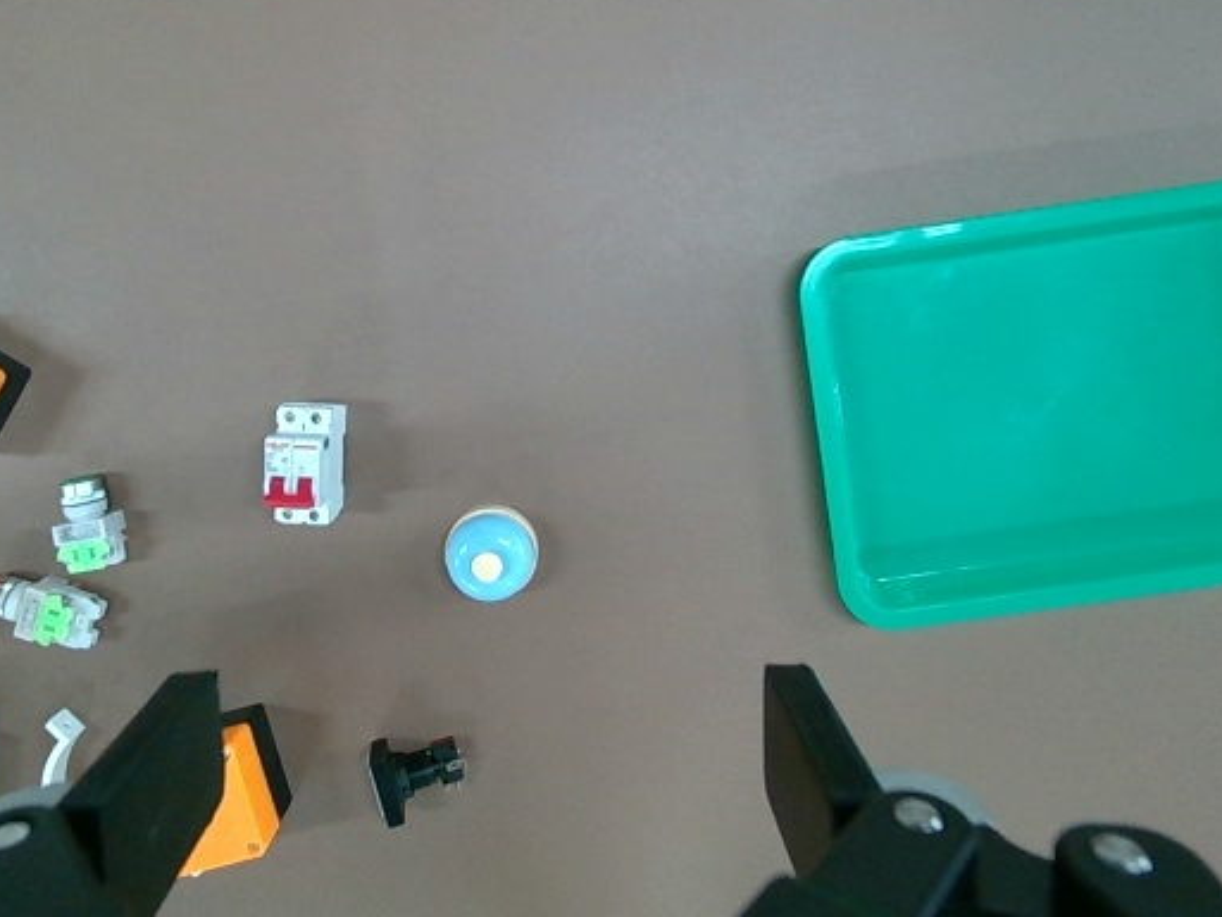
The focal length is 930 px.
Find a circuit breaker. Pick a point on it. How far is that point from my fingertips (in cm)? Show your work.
Where the fingertips would meet: pixel (492, 684), depth ≈ 16.4 cm
Circuit breaker: pixel (306, 460), depth ≈ 58.1 cm
Ahead = object depth - fingertip depth = 58.1 - 16.4 = 41.7 cm
Right of the fingertips ≈ -14.5 cm
Down from the fingertips ≈ 1.1 cm
Distance = √(ahead² + right² + down²) = √(41.7² + (-14.5)² + 1.1²) = 44.2 cm
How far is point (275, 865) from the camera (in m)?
0.663
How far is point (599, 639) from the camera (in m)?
0.646
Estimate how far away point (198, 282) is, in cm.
63.8
